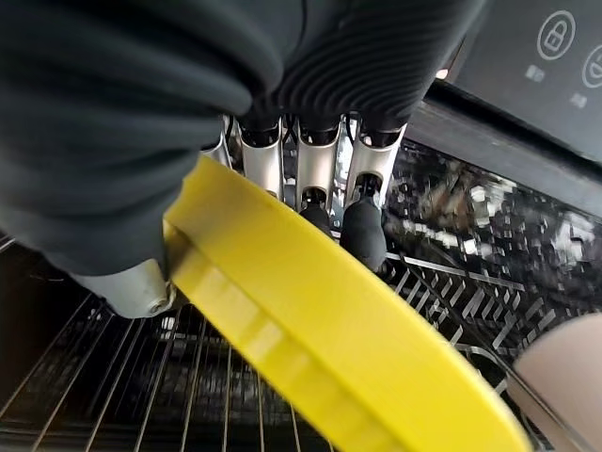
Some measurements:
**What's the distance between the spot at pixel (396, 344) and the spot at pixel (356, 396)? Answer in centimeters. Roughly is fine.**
They're about 2 cm apart.

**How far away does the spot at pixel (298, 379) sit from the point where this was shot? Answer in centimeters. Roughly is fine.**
Its depth is about 8 cm.

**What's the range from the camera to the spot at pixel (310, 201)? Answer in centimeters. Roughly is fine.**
Close to 15 cm.

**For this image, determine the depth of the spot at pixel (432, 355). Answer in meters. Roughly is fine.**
The spot at pixel (432, 355) sits about 0.11 m away.

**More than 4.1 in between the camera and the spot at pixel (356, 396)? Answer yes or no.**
No.

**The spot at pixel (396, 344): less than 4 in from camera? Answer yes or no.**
Yes.

